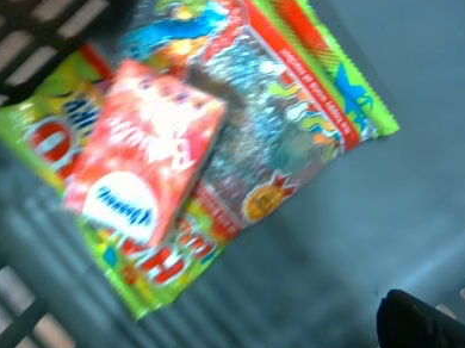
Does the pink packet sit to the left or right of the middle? left
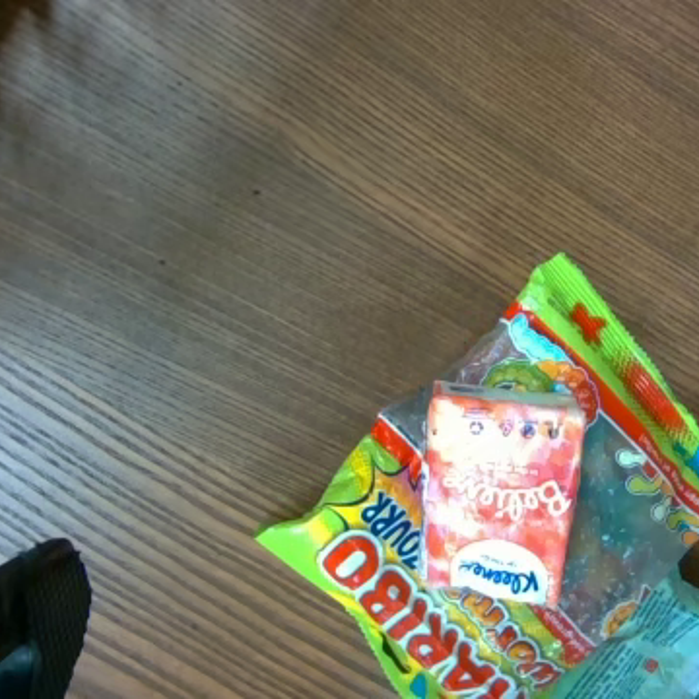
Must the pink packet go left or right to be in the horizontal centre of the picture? left
